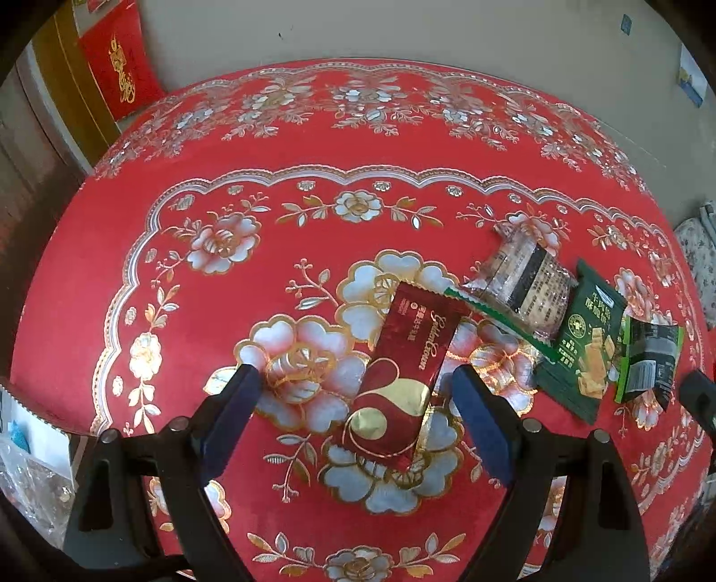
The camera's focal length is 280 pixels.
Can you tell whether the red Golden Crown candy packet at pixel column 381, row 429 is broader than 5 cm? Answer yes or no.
no
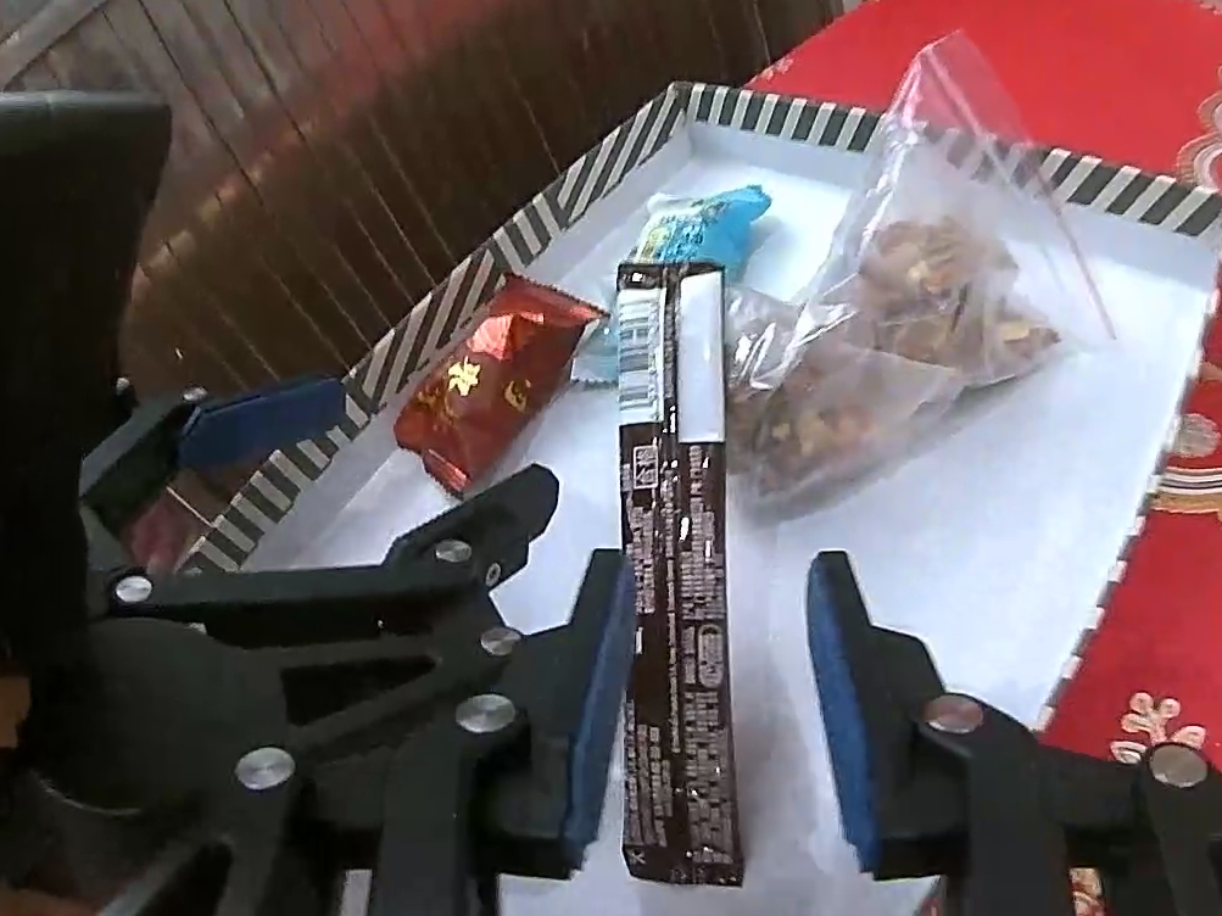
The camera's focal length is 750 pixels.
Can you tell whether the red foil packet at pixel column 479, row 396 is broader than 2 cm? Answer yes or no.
yes
